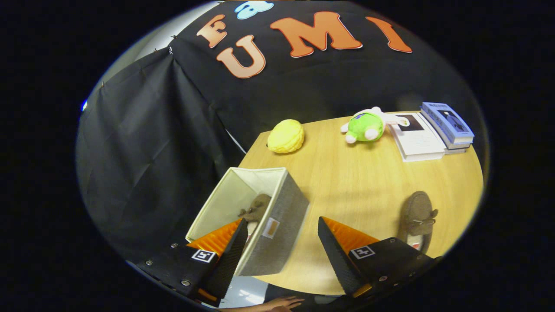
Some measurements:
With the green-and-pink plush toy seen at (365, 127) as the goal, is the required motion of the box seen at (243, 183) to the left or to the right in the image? right
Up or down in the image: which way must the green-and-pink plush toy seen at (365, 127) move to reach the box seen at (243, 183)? down
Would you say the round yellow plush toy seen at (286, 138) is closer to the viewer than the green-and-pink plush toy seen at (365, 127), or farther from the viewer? farther
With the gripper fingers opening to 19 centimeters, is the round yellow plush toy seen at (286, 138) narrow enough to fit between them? yes
